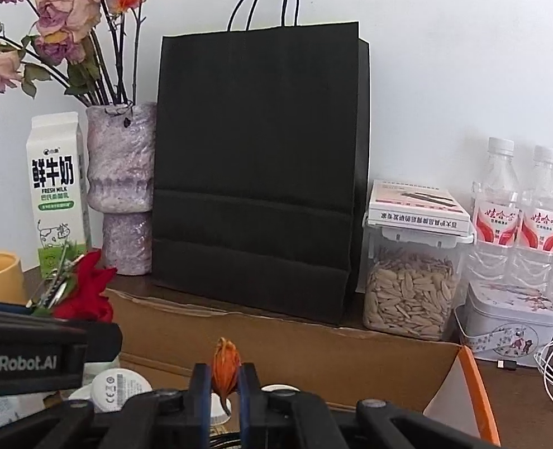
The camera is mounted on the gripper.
Give me the depth of the box at <334, 364>. No need to be exact. Its depth is about 12 inches.
From the camera's point of view, which is nearer: pixel <141, 229> or pixel <492, 392>? Pixel <492, 392> is closest.
Does pixel <108, 205> lie farther from the camera than pixel <248, 37>? Reply YES or NO. YES.
Work out how far pixel <157, 12> is from the camera's viewpoint. No need to be exact. Close to 23 inches.
Say the depth of pixel <441, 20>. No need to be exact. Roughly 18 inches.
